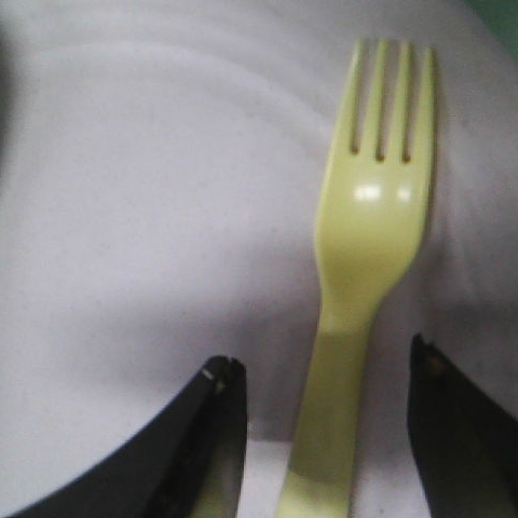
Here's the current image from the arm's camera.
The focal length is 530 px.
Of the plate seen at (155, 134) and the fork, the fingers are closer to the fork.
